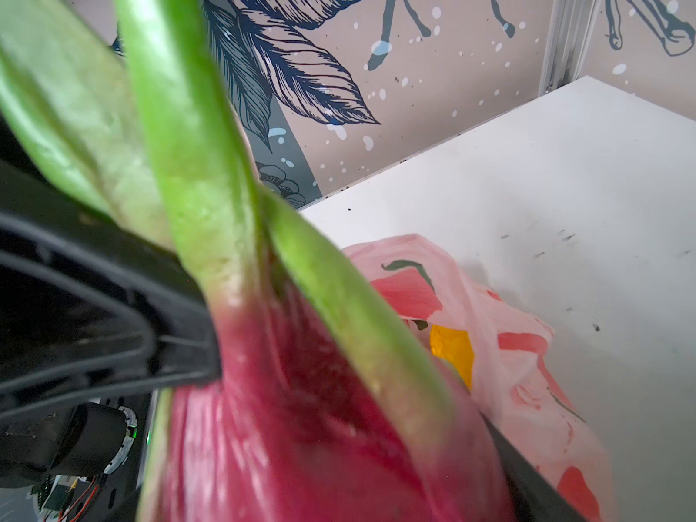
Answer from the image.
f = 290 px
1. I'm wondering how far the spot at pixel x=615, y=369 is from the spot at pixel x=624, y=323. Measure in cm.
About 4.3 cm
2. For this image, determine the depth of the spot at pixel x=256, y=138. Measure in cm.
About 46.7 cm
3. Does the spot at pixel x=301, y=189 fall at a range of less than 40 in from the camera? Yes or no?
Yes
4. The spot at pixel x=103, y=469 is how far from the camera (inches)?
About 12.4 in
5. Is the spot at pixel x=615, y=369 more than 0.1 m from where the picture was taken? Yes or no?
Yes
